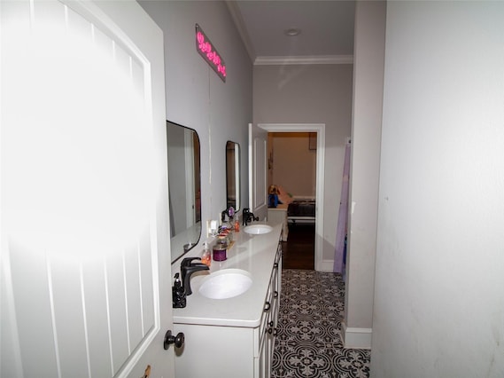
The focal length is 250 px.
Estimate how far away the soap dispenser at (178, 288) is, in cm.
118.8
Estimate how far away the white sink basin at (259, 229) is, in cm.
281.7
